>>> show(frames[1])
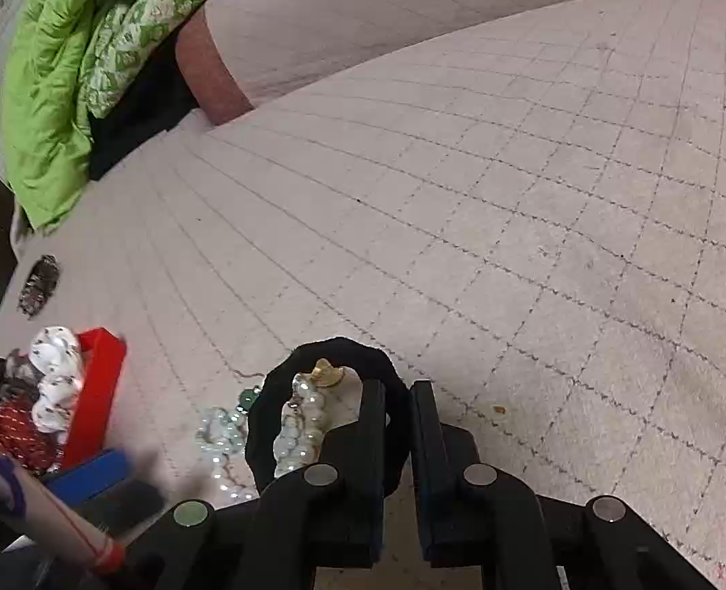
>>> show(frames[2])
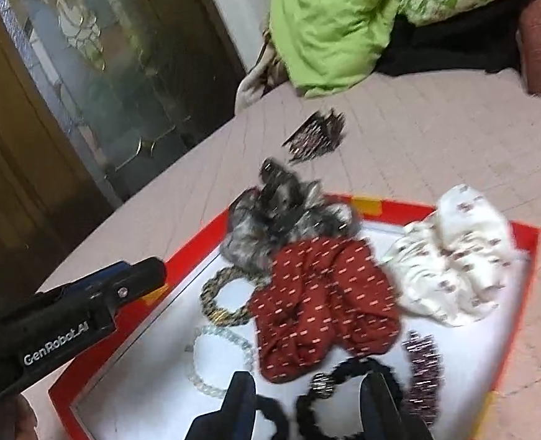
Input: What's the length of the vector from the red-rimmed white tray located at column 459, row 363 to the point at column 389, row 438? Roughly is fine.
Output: Close to 5 inches.
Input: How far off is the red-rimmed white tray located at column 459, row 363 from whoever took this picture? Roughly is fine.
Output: Close to 7 inches.
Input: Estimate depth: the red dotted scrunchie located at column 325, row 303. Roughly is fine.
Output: Roughly 8 inches.
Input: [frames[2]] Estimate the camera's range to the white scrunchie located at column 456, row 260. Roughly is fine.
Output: 7 inches from the camera.
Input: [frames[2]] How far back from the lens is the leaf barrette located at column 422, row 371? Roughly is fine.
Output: Roughly 7 inches.
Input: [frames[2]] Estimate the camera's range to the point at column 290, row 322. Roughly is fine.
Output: Roughly 8 inches from the viewpoint.
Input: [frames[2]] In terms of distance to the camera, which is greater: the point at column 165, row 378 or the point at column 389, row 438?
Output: The more distant is the point at column 165, row 378.
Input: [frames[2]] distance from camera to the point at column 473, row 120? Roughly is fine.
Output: The camera is 16 inches from the point at column 473, row 120.
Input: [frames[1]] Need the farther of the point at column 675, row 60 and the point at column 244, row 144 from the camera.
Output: The point at column 244, row 144 is further.
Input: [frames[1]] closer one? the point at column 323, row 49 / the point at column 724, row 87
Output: Looks like the point at column 724, row 87.
